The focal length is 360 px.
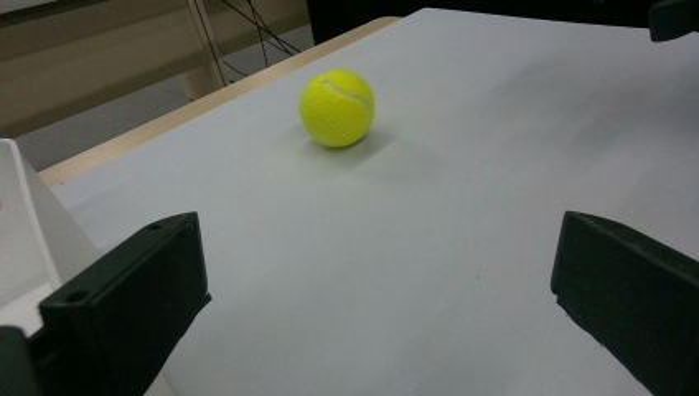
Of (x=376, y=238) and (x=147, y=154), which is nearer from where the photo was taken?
(x=376, y=238)

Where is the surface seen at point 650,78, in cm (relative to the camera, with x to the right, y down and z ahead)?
(31.8, -12.5, 37.2)

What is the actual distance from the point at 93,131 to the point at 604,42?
2249 mm

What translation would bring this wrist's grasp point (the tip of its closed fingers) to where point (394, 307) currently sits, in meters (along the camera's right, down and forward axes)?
(0.016, 0.056, 0.090)

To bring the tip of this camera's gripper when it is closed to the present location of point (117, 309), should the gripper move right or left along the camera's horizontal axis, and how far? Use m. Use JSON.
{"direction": "left", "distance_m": 0.050}

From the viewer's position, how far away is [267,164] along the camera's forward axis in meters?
0.327

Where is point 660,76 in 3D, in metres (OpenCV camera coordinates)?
(0.328, -0.126, 0.372)

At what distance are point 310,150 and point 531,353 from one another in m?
0.236

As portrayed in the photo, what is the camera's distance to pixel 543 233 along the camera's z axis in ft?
0.760

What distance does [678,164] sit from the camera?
0.268 m

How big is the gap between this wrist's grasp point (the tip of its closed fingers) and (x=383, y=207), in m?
0.155

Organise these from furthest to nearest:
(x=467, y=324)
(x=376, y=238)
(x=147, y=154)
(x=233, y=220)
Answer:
(x=147, y=154) → (x=233, y=220) → (x=376, y=238) → (x=467, y=324)

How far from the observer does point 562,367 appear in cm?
16.8

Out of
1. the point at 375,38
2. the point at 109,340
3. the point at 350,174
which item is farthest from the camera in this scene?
the point at 375,38

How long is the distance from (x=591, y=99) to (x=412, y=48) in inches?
9.75

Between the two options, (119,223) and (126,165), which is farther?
(126,165)

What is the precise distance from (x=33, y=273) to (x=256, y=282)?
16.1 centimetres

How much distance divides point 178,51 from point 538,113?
60.43 inches

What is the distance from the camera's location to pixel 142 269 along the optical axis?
66mm

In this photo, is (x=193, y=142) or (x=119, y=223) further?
(x=193, y=142)

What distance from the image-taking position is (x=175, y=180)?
1.065 feet

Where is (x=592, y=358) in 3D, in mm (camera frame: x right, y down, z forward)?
(118, 78, 170)

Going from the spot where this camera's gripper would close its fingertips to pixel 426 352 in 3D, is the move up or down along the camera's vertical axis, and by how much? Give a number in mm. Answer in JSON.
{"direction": "down", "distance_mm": 72}

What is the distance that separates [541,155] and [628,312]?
253 mm

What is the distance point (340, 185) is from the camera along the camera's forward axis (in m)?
0.291

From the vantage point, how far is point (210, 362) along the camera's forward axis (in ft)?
0.623

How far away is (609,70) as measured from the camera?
15.55 inches
